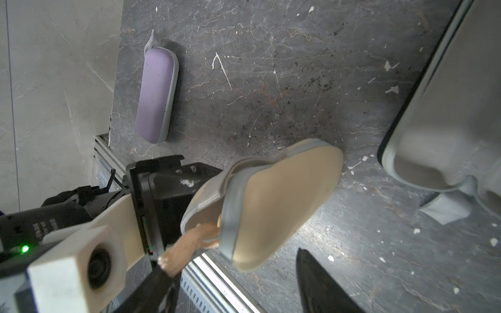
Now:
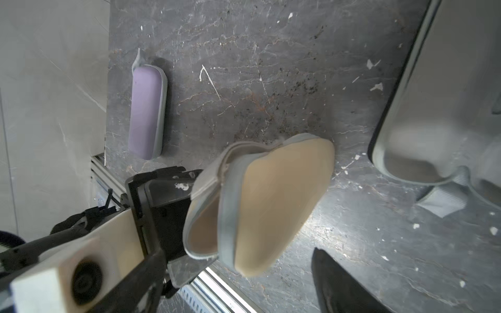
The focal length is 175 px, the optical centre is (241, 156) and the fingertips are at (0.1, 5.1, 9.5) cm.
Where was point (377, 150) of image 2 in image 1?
[387, 153]
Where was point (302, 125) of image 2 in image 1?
[312, 121]
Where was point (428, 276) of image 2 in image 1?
[422, 280]
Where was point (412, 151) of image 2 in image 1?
[422, 157]
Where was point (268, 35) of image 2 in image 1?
[286, 27]
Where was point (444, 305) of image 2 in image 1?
[436, 309]
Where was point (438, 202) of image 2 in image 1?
[442, 209]
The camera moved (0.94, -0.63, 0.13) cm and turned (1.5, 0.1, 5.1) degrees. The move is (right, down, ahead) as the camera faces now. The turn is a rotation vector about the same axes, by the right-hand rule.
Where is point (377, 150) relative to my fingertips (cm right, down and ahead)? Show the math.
In image 1: (387, 153)
Lens distortion: small
Without the rotation = (387, 153) rotated by (-1.5, -0.1, -5.1) degrees = (386, 145)
Shift in x = 386 - 377 = 9 px, too small to triangulate
Depth: about 15.5 cm
Right of the camera = (x - centre x) * depth / focal length = (377 - 241) * 15.5 / 175 = 12.0 cm
Down from the camera = (y - centre y) * depth / focal length = (150 - 156) * 15.5 / 175 = -0.5 cm
Offset = (right, down, depth) - fingertips = (12.0, -0.5, 15.5) - (0.1, 5.1, 9.5) = (11.9, -5.6, 6.0) cm
Between the fingers? no
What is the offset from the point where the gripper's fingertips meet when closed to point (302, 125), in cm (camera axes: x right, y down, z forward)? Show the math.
In image 1: (312, 121)
Lens distortion: small
Without the rotation = (312, 121) rotated by (-1.5, -0.1, -5.1) degrees = (308, 120)
Shift in x = 308 - 302 = 6 px, too small to triangulate
Depth: about 23.3 cm
Right of the camera = (x - centre x) * depth / focal length = (302 - 241) * 23.3 / 175 = 8.1 cm
Down from the camera = (y - centre y) * depth / focal length = (125 - 156) * 23.3 / 175 = -4.1 cm
Offset = (right, down, depth) - fingertips = (8.1, -4.1, 23.3) - (0.1, 5.1, 9.5) = (8.0, -9.2, 13.8) cm
Between the fingers? no
